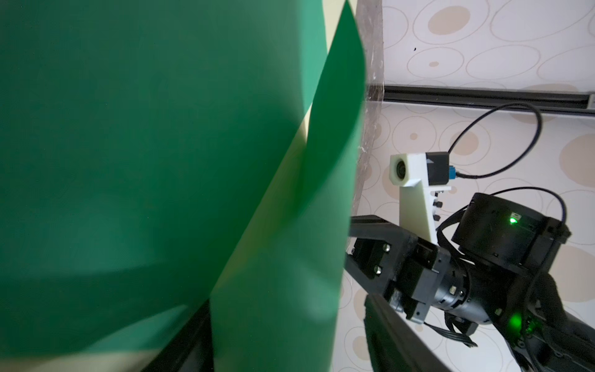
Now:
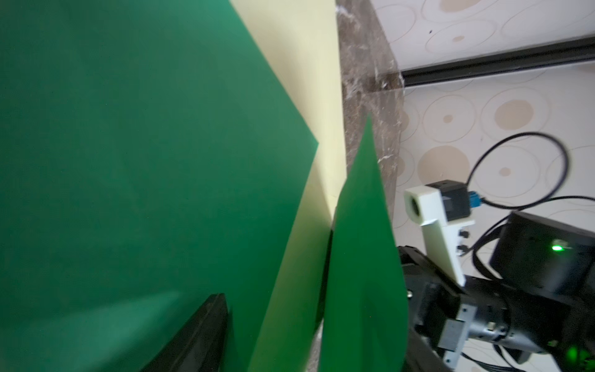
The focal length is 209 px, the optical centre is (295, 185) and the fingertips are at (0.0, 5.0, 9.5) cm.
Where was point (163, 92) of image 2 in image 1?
out of view
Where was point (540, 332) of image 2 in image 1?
[490, 300]
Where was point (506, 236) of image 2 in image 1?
[471, 212]
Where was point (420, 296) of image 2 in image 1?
[398, 250]
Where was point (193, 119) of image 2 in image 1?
out of view
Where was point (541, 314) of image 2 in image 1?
[492, 284]
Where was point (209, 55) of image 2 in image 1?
out of view
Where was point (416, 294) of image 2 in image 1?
[394, 247]
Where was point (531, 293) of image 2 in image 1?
[486, 263]
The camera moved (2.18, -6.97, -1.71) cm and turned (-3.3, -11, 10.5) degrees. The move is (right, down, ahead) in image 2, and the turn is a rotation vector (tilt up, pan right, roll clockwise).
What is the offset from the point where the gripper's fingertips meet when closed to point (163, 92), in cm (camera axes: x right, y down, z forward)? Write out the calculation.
Same point in image 1: out of view, so can't triangulate
Depth by eye ~ 7.6 cm
Right of the camera ~ -4.8 cm
Down from the camera ~ -3.2 cm
Offset = (right, down, depth) - fingertips = (-4.8, -3.2, 7.6) - (0.0, 5.0, 9.5) = (-4.8, -8.2, -1.9) cm
Between the fingers? no
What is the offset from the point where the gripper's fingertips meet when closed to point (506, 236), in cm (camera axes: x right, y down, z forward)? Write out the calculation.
Same point in image 1: (471, 212)
Lens distortion: small
Without the rotation = (471, 212) rotated by (3.3, 11, -10.5) degrees = (555, 161)
Disparity in y = 161 - 236 = -75 px
Pixels from centre = 161 - 185 = -24 px
Depth = (focal length * move down - pixels from centre * move ahead) / disparity = (209 * (-6.97) - (-24) * (-1.71)) / (-75) = (-1456.73 - 41.04) / (-75) = -1497.77 / (-75) = 20.0 cm
Right of the camera ~ 20.4 cm
Down from the camera ~ 4.6 cm
Offset = (right, down, depth) - fingertips = (20.4, 4.6, 20.0) - (0.0, 5.0, 9.5) = (20.4, -0.4, 10.5) cm
Between the fingers? no
